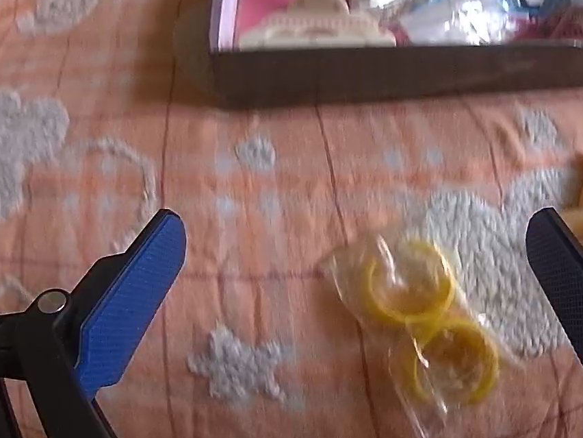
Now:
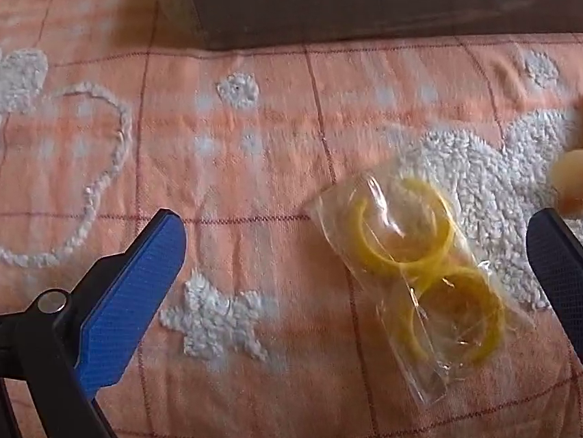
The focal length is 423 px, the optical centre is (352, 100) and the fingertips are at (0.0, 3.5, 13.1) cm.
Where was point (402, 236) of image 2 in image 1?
[408, 292]
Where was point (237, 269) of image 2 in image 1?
[257, 322]
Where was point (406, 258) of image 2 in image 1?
[411, 311]
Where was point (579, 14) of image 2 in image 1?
[578, 70]
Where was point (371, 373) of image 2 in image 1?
[378, 412]
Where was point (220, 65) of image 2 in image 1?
[238, 126]
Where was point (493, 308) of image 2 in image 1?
[488, 357]
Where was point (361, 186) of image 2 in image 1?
[371, 247]
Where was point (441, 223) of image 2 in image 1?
[443, 281]
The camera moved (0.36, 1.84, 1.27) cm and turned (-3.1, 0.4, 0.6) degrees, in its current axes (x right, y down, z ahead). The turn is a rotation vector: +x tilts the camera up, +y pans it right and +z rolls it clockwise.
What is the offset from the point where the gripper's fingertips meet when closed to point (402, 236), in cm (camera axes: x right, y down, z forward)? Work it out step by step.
Same point in image 1: (408, 292)
Lens distortion: too large to triangulate
Depth by eye ≈ 14.4 cm
Right of the camera ≈ 1.8 cm
Down from the camera ≈ 4.8 cm
From the fingertips = (right, down, depth) - fingertips = (1.8, 4.8, 14.4) - (0.0, 3.5, 13.1) = (1.8, 1.3, 1.3) cm
Between the fingers? maybe
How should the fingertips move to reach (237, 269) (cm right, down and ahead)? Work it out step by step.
Same point in image 1: (257, 322)
Lens distortion: too large to triangulate
Depth by eye ≈ 13.4 cm
Right of the camera ≈ -4.0 cm
Down from the camera ≈ 5.9 cm
From the fingertips = (right, down, depth) - fingertips = (-4.0, 5.9, 13.4) - (0.0, 3.5, 13.1) = (-4.0, 2.4, 0.3) cm
Between the fingers? no
